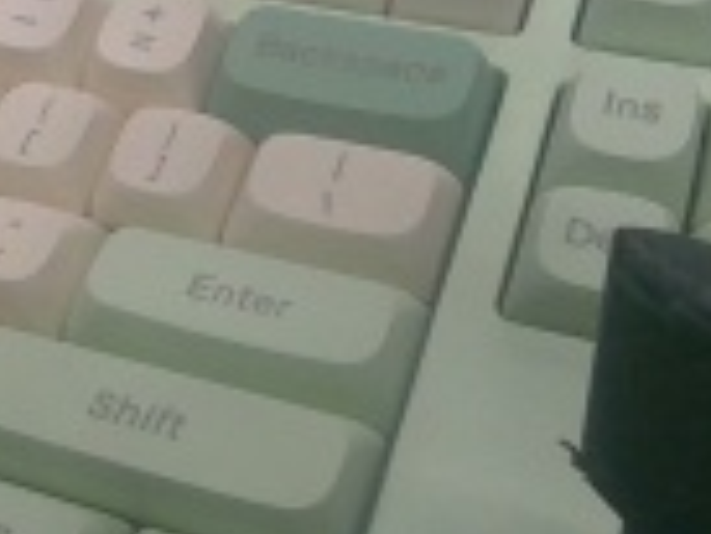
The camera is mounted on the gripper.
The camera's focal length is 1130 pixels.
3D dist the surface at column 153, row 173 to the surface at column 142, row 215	0.6cm
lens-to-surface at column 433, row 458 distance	12.8cm
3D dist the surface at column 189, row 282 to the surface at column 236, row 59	3.5cm
